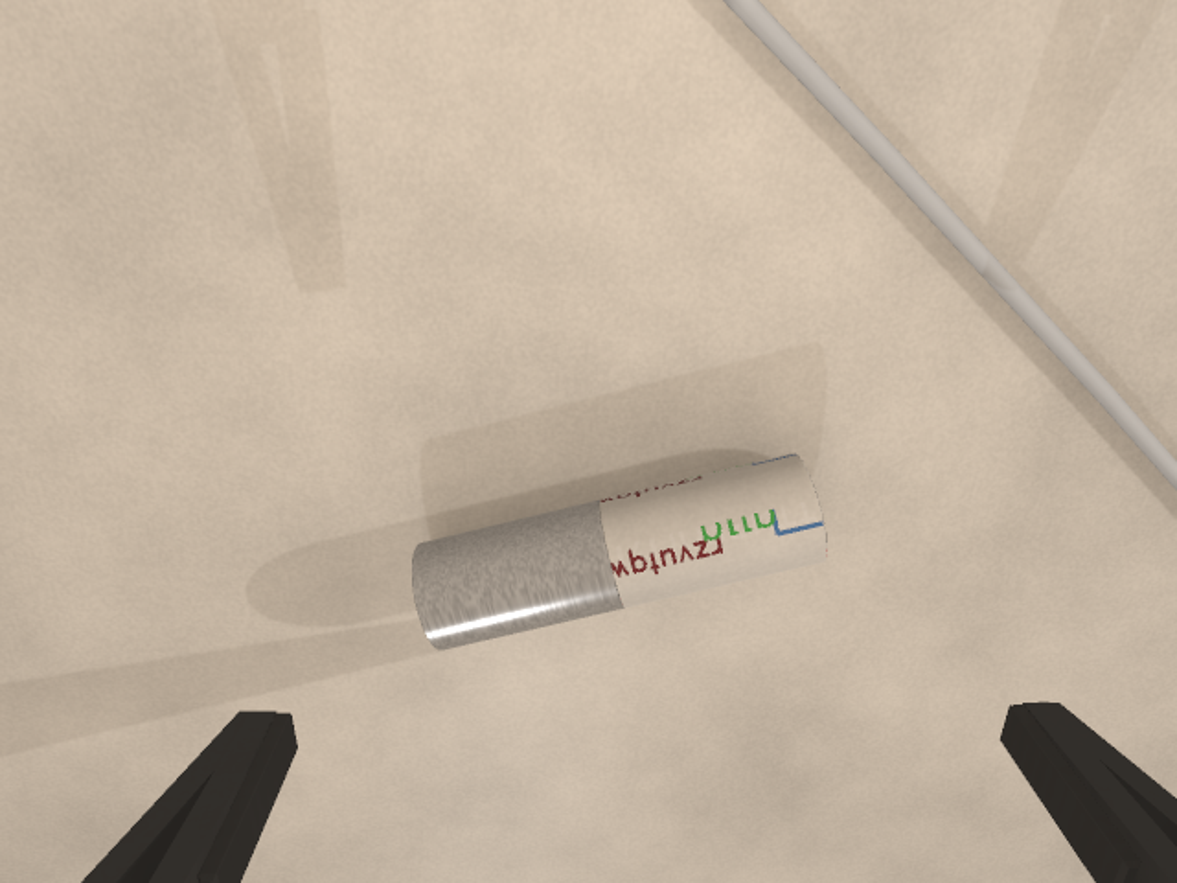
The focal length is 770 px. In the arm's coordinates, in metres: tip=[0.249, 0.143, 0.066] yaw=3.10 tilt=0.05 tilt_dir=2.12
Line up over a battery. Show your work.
Battery: pixel (618, 552)
Spot straight below the gripper: (633, 603)
Offset right in the image ≈ -0.002 m
Offset up in the image ≈ 0.010 m
Image right, in the arm's axes = (cos(yaw), sin(yaw)) = (cos(3.10), sin(3.10)) = (-0.999, 0.042)
Image up, in the arm's axes = (-sin(yaw), cos(yaw)) = (-0.042, -0.999)
Move = offset right × image right + offset up × image up = -0.002 × (-0.999, 0.042) + 0.010 × (-0.042, -0.999) = (0.002, -0.010) m
Goal = tip + move = (0.249, 0.143) + (0.002, -0.010) = (0.251, 0.133) m
Distance to move = √(0.002² + (-0.010)²) = 0.010 m
Lined up before moving (within 0.02 m)? 0.010 < 0.02, so yes
